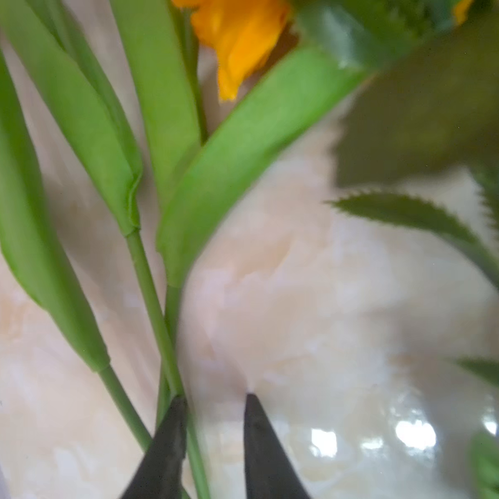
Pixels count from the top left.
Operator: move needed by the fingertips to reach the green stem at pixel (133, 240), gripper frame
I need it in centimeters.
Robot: Left: 2.4 cm, up: 5.1 cm and forward: 1.8 cm
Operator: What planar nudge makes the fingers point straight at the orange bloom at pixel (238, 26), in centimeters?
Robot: Right: 0.6 cm and up: 9.9 cm
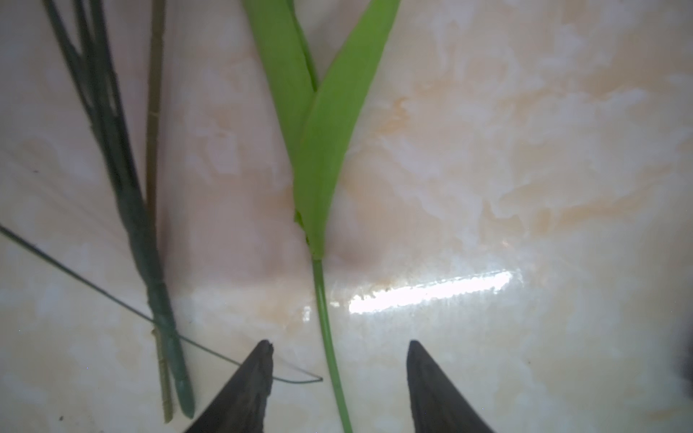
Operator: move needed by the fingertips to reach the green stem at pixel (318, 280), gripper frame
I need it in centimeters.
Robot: Left: 0.8 cm, up: 0.8 cm and forward: 3.2 cm
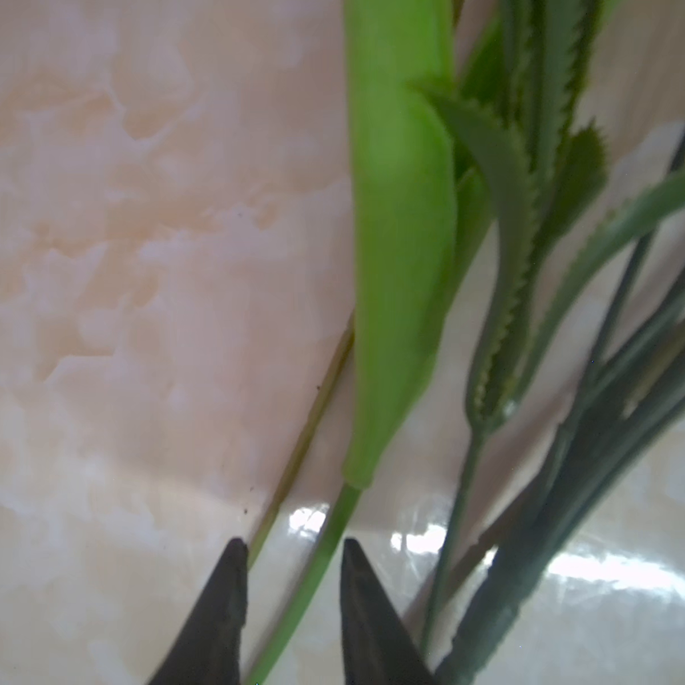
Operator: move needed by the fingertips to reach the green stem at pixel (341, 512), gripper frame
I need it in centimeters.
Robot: Right: 1.4 cm, up: 0.5 cm and forward: 1.0 cm
